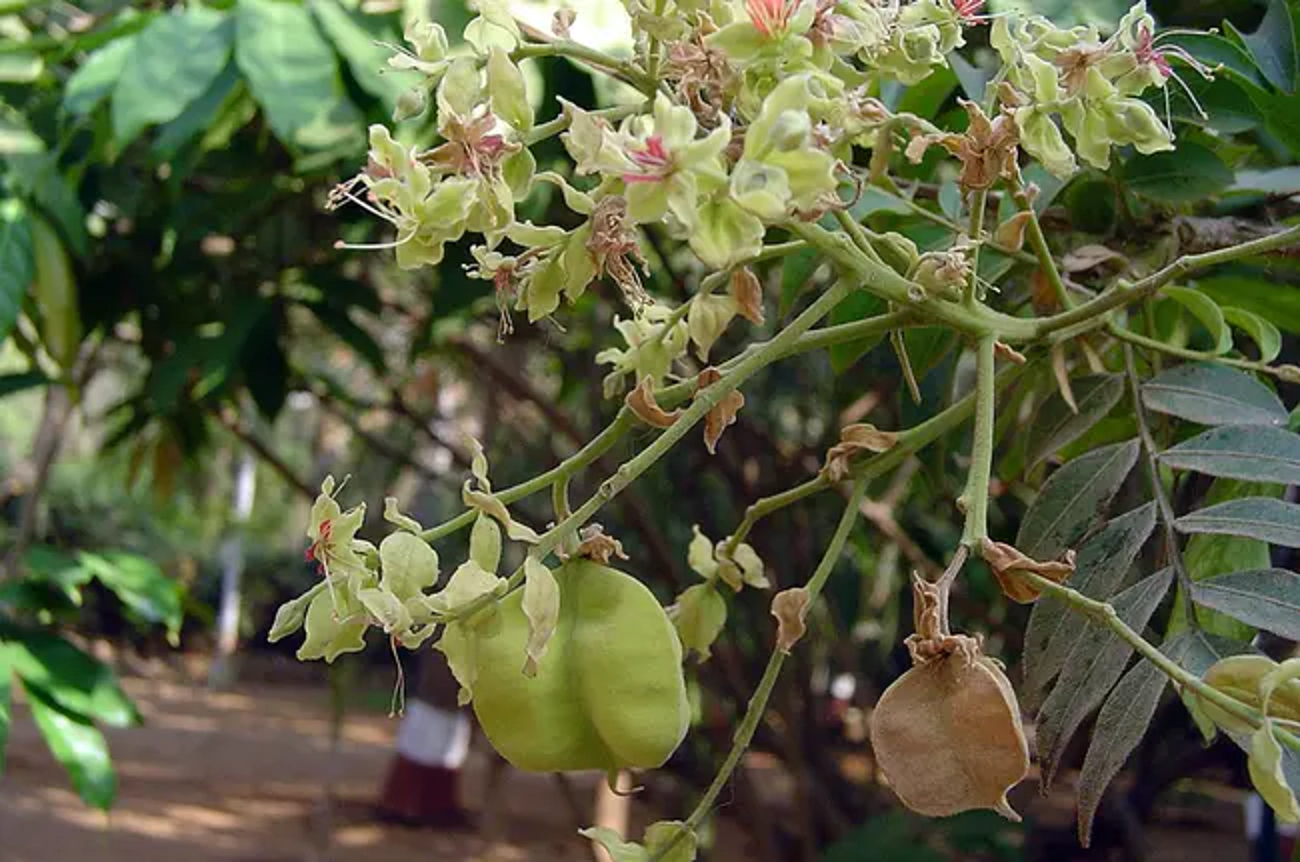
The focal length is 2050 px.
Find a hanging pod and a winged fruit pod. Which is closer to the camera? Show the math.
Hanging pod: pixel (949, 721), depth ≈ 44.7 cm
Winged fruit pod: pixel (585, 679), depth ≈ 49.2 cm
Depths: 44.7 < 49.2
Closer to the camera: hanging pod
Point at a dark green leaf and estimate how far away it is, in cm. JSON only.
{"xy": [1093, 671], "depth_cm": 51.3}
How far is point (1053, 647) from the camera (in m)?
0.525
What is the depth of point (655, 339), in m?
0.514
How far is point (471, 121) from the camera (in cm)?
47.6
